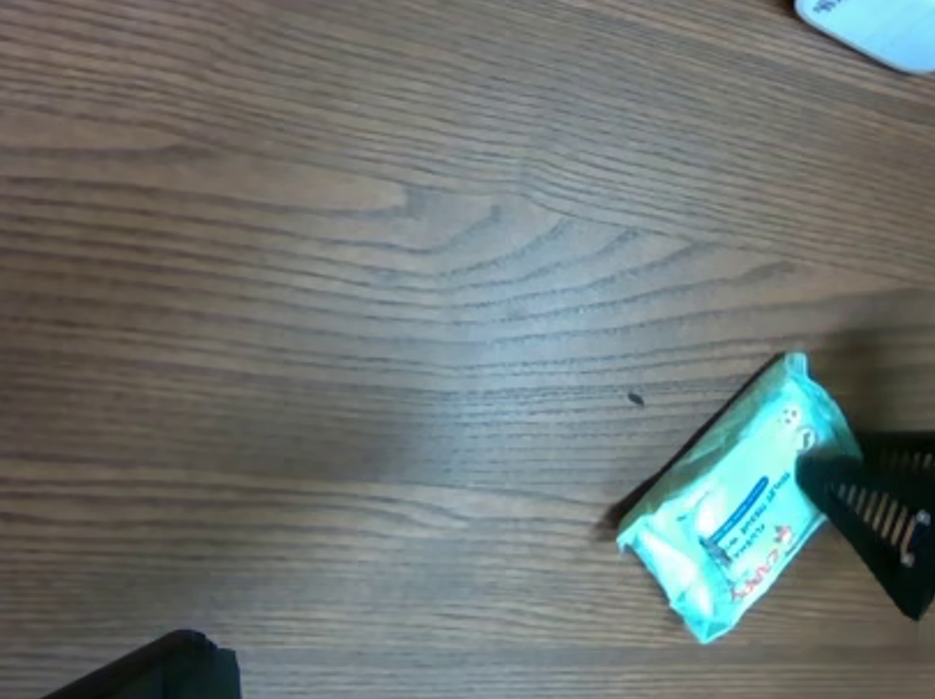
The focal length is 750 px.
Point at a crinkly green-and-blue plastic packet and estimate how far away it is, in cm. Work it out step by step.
Location: (721, 524)
Endpoints: (664, 585), (837, 406)
Apparent span = √((837 - 664)² + (585 - 406)²) = 249 px
True span ≈ 11.9 cm
Distance = focal length · true span / apparent span = 750 · 11.9 / 249 = 35.8 cm
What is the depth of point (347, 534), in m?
0.310
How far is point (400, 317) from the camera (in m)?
0.308
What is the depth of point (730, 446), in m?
0.340
